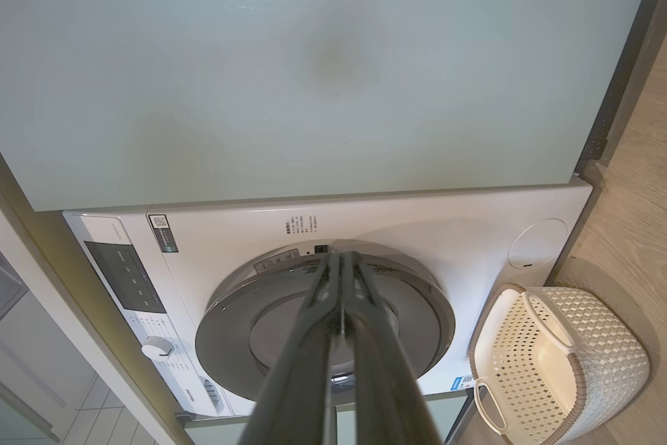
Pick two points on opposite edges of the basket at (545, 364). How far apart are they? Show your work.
True size ≈ 31.9 cm
Edge pixels: (470, 364), (648, 364)
Size in pixels = 648 - 470 = 178 px
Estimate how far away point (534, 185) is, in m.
0.474
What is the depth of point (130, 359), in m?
0.581
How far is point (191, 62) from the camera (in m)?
0.319
